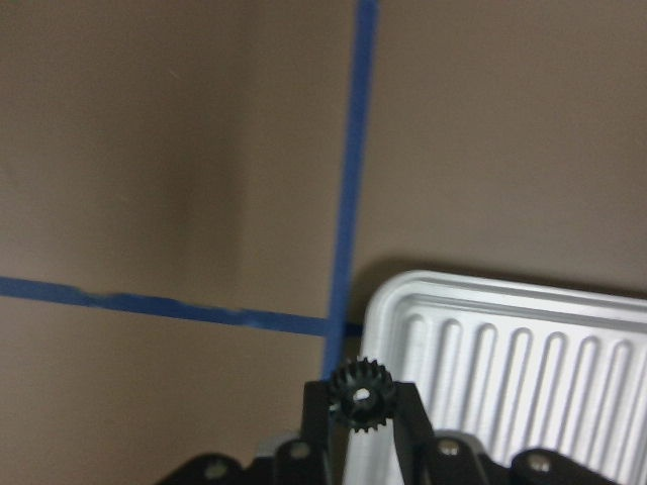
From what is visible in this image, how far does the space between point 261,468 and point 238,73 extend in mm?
179

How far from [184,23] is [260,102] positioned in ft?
0.163

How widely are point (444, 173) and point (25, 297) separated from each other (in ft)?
0.730

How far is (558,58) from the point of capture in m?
0.236

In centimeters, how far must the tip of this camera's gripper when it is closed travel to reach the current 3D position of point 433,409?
11.5

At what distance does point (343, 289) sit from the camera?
0.246 metres

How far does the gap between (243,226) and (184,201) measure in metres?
0.031

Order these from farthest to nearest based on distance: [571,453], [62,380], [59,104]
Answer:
[571,453], [62,380], [59,104]

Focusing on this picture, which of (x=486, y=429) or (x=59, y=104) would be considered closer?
(x=59, y=104)

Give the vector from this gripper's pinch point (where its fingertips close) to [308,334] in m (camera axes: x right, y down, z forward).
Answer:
(-0.022, -0.009, 0.089)

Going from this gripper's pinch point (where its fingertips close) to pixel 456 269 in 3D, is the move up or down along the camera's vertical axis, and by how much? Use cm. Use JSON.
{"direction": "up", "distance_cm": 4.4}

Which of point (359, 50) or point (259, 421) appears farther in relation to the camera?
point (259, 421)

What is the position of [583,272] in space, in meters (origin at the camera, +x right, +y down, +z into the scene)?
(0.139, 0.018, 0.254)

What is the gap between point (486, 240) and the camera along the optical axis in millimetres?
248

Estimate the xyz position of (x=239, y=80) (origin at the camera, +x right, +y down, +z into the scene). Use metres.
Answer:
(-0.044, -0.077, 0.226)

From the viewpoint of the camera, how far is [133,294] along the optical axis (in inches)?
9.42

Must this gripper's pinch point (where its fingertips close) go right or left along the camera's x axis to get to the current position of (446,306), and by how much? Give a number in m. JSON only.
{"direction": "right", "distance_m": 0.052}

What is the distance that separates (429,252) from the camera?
246mm

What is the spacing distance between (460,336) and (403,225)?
0.225ft

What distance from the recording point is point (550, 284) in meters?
0.254

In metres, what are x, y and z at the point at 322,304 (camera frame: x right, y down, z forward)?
(-0.003, 0.035, 0.247)

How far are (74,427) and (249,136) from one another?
0.181m

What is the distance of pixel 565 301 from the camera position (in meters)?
0.254

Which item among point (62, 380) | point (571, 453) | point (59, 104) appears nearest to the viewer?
point (59, 104)

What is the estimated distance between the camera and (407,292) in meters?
0.247

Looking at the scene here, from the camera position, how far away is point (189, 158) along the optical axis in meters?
0.230
